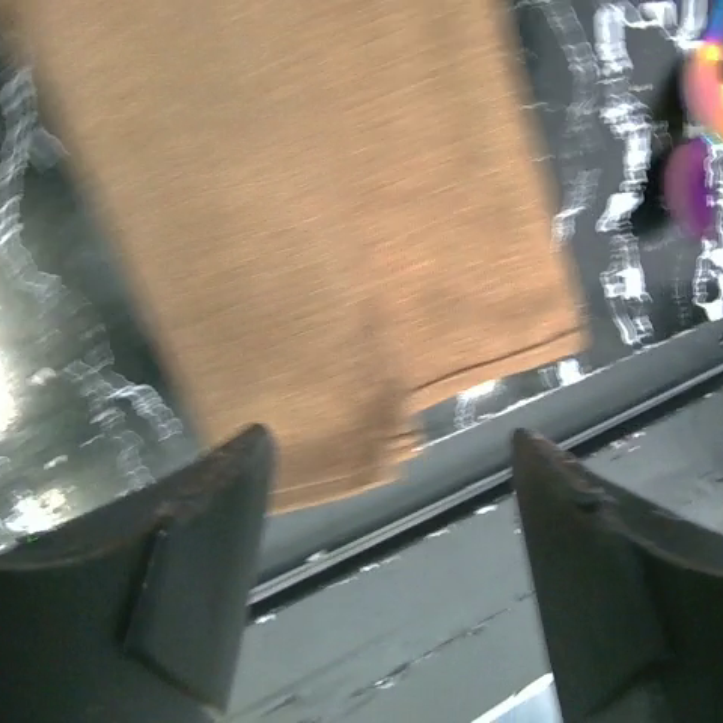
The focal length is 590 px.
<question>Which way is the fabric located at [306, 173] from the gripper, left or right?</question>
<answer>left</answer>
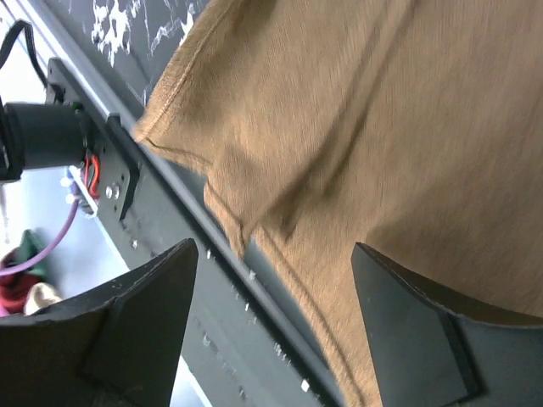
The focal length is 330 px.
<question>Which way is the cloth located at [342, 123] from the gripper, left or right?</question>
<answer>right</answer>
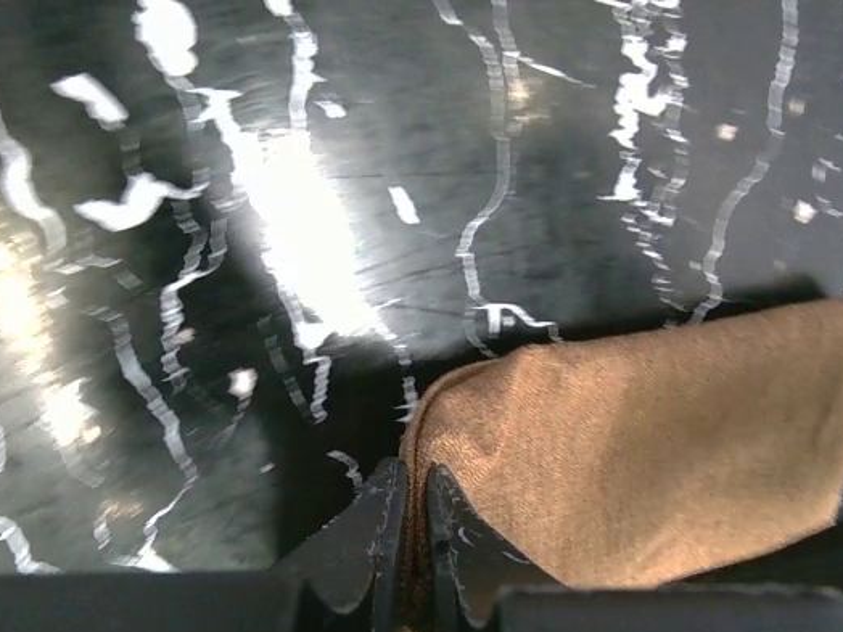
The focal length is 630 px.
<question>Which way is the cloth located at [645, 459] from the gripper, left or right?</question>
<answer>right</answer>
